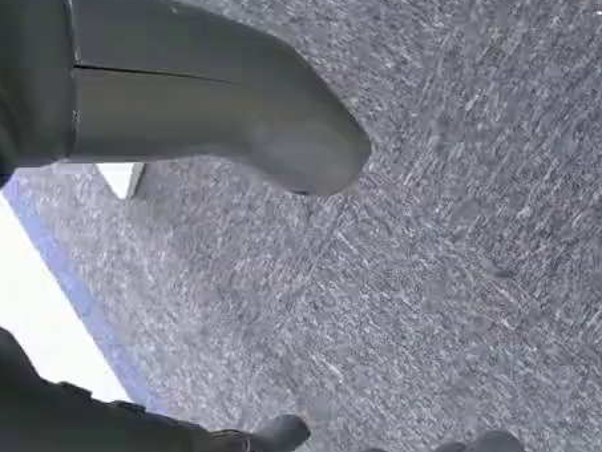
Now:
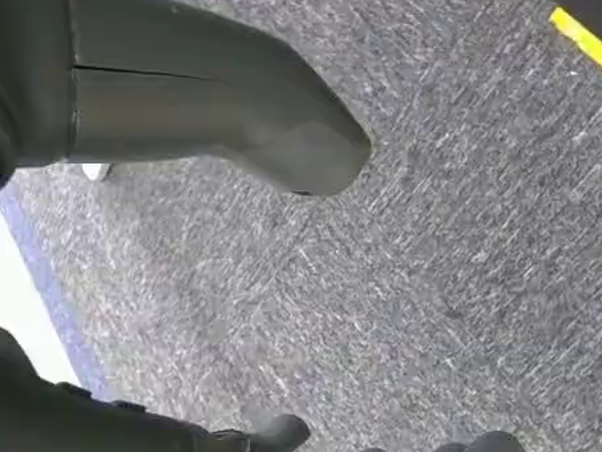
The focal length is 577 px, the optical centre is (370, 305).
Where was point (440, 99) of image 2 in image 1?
[464, 62]
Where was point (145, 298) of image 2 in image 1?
[187, 307]
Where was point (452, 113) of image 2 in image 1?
[478, 74]
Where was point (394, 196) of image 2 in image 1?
[428, 165]
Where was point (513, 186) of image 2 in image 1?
[551, 136]
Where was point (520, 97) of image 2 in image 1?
[547, 47]
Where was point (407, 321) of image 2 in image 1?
[457, 288]
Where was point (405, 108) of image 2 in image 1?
[430, 77]
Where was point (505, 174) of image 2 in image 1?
[541, 126]
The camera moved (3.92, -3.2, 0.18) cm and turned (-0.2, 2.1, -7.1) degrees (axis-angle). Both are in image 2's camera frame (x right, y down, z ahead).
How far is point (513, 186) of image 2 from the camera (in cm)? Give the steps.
Match in image 1: (551, 136)
Lens distortion: small
Without the rotation = (551, 136) rotated by (0.2, -2.1, 7.1) degrees = (548, 158)
Shift in x = 548 - 513 = 35 px
Pixels from centre = 548 - 370 = 178 px
Depth = (focal length · move right - pixels from centre · move ahead) / shift = (577 · 3.92 - 178 · 0.18) / 35 = (2261.84 - 32.04) / 35 = 2229.8 / 35 = 63.7 cm
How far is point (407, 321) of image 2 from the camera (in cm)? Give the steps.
Match in image 1: (457, 288)
Lens distortion: small
Without the rotation = (457, 288) rotated by (0.2, -2.1, 7.1) degrees = (437, 296)
Shift in x = 437 - 407 = 30 px
Pixels from centre = 437 - 370 = 67 px
Depth = (focal length · move right - pixels from centre · move ahead) / shift = (577 · 3.92 - 67 · 0.18) / 30 = (2261.84 - 12.06) / 30 = 2249.78 / 30 = 75.0 cm
